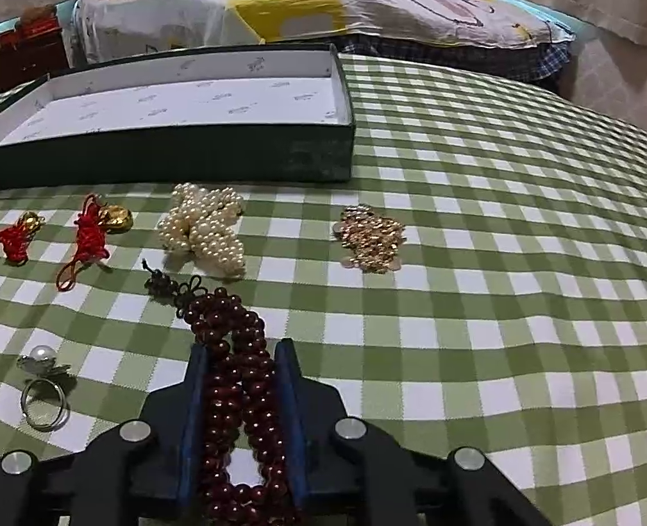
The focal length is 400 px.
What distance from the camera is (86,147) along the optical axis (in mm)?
193

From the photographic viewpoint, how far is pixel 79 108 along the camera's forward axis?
320 millimetres

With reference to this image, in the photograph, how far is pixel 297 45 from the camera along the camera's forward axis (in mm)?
344

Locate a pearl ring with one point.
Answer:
(45, 390)

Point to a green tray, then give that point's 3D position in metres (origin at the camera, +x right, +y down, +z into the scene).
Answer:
[151, 153], at (-0.095, -0.062, 0.200)

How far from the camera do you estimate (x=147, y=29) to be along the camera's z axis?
75.2 cm

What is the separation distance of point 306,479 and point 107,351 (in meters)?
0.100

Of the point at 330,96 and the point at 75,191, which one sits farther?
the point at 330,96

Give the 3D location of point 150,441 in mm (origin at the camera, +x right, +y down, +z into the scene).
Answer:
(-32, 35, 66)

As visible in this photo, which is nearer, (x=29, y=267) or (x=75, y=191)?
(x=29, y=267)

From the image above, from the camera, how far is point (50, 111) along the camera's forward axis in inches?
12.77

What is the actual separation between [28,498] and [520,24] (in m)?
1.462

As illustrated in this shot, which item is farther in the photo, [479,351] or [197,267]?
[197,267]

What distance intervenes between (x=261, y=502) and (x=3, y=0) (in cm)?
263.8

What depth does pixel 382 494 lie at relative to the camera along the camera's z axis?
5.9 cm

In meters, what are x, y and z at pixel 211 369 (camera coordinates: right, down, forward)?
(-0.033, 0.033, 0.113)

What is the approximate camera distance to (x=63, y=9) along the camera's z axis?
159.4 cm

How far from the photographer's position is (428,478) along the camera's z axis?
0.067m

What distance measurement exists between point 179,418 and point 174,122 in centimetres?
26.0
